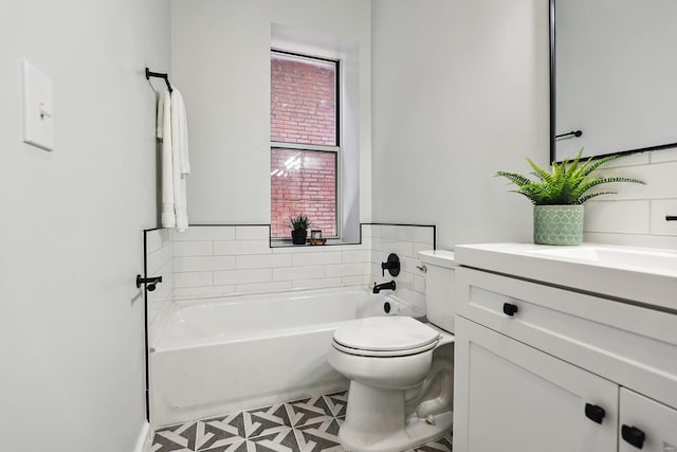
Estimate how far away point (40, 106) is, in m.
0.611
